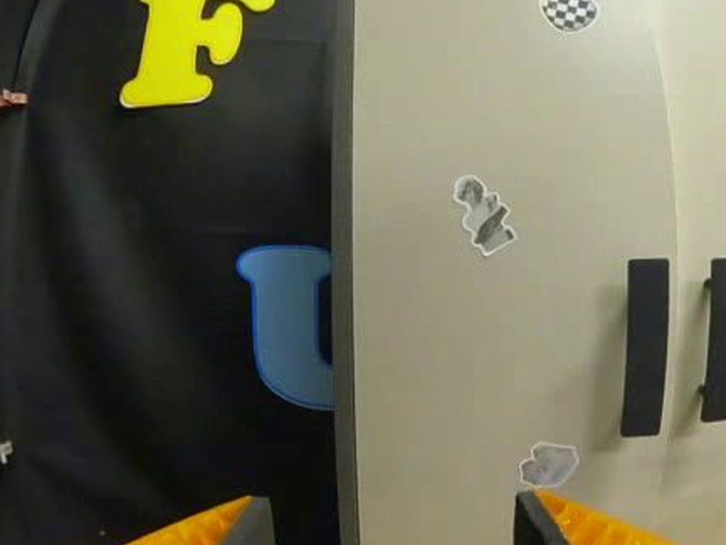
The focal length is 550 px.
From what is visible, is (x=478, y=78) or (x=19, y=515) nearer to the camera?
(x=478, y=78)

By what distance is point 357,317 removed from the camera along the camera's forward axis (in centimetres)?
43.0

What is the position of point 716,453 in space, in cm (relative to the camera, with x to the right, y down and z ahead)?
(31.0, 18.7, 37.7)

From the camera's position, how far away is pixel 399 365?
427mm

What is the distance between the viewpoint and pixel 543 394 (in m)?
0.412

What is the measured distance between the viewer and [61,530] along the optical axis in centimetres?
81.3

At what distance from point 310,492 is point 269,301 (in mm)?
400

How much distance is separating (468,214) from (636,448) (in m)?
0.272

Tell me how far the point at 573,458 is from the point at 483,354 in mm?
135

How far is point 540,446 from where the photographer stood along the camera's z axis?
1.353ft

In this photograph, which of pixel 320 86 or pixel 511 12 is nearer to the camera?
pixel 511 12

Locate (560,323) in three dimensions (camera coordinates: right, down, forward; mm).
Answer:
(158, 48, 410)

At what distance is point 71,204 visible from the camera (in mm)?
873

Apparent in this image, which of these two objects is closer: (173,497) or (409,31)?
(409,31)

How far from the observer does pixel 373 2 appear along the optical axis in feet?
1.409

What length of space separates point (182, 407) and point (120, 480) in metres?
0.222

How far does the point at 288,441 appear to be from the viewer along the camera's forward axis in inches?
35.64

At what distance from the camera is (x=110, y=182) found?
90.0 centimetres

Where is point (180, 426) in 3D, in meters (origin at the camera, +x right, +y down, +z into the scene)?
(-0.329, 0.315, 0.892)

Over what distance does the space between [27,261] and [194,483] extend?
552 millimetres

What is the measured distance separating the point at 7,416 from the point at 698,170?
3.621ft
